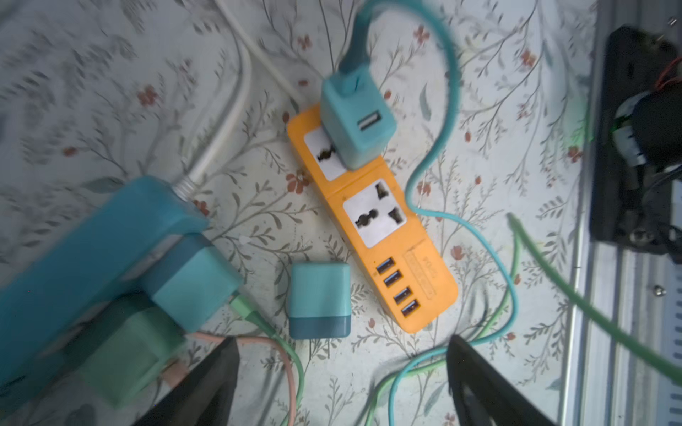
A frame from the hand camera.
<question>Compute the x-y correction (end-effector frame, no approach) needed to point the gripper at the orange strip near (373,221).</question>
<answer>right 22 mm and up 10 mm</answer>
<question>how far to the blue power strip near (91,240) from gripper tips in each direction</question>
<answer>left 126 mm, up 22 mm and forward 40 mm</answer>
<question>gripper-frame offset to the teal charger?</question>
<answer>right 8 mm, up 70 mm and forward 60 mm</answer>
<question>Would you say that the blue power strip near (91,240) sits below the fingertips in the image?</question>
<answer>no</answer>
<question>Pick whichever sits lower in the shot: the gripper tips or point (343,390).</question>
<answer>point (343,390)</answer>
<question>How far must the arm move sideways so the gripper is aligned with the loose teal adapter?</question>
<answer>left 14 mm</answer>
